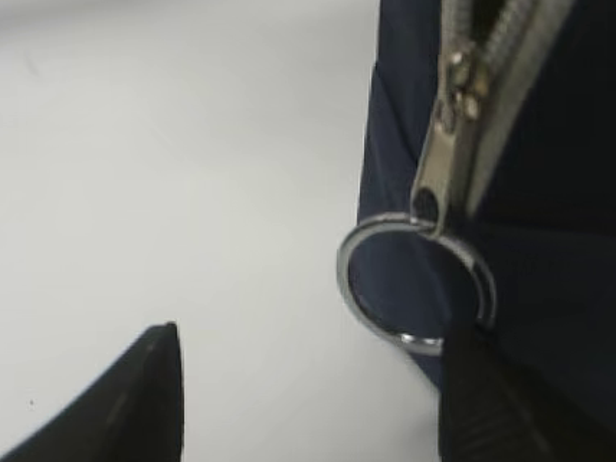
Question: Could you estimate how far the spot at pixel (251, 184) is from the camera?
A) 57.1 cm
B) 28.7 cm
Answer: B

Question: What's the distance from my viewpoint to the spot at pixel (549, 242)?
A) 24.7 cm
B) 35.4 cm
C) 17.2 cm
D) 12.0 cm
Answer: D

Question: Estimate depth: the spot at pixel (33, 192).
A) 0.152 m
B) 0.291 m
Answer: B

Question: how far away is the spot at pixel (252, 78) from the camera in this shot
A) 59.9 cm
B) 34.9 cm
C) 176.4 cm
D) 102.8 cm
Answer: B

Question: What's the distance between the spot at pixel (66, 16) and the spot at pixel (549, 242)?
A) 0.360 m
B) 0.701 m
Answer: A

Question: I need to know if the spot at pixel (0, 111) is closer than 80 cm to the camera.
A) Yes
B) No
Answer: A

